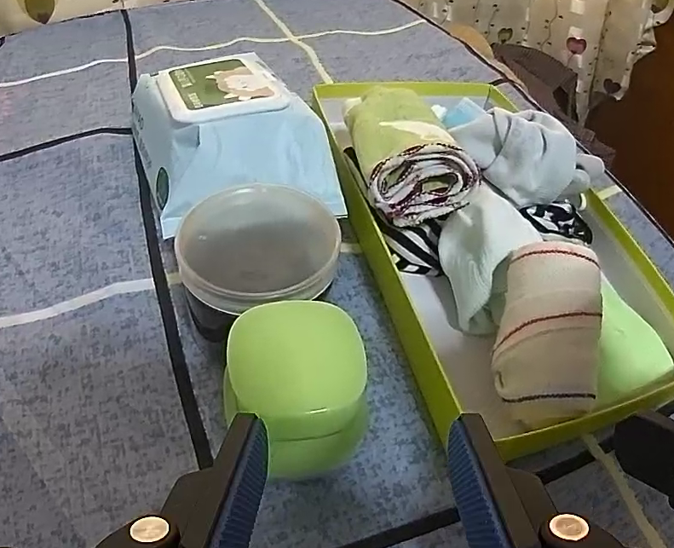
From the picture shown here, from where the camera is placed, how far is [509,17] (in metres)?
0.89

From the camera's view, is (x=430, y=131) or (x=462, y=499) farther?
(x=430, y=131)

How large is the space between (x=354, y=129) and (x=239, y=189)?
0.269 feet

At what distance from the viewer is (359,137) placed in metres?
0.27

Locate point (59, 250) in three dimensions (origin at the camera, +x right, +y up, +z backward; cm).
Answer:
(-16.3, 1.5, -27.7)

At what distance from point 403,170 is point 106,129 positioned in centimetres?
24.1

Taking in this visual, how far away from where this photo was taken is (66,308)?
249 millimetres

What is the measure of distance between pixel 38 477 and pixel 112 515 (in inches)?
1.57

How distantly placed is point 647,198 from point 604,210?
0.89 meters

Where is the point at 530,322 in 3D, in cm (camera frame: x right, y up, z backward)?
(8.2, -2.0, -21.1)

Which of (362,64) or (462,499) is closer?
(462,499)

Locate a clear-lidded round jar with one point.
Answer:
(259, 243)

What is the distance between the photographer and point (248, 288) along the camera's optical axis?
197mm

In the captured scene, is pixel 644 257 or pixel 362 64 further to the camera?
pixel 362 64

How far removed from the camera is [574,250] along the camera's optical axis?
217 mm

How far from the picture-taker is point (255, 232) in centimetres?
21.8

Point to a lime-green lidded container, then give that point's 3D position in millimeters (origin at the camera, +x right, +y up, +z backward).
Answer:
[296,379], at (-13, -34, -169)

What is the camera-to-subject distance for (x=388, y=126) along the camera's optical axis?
265 millimetres

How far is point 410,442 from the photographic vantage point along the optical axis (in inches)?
8.51
